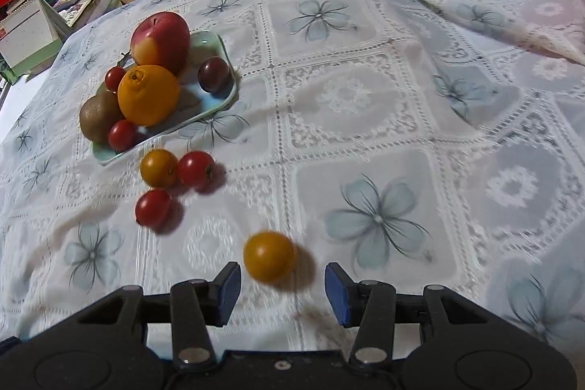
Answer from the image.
(1) Which of the yellow tomato at 269,256 and the apple at 161,40 is the camera farther from? Answer in a sentence.
Solution: It would be the apple.
(2) Could you tell me the width of the yellow tomato at 269,256? A rough figure will do. Tell me briefly.
Solution: Close to 4 cm.
(3) How far apart, point to point, are the kiwi at 97,117 and the dark plum at 214,74? A rough figure will do. Answer in a sentence.
Solution: I get 14 cm.
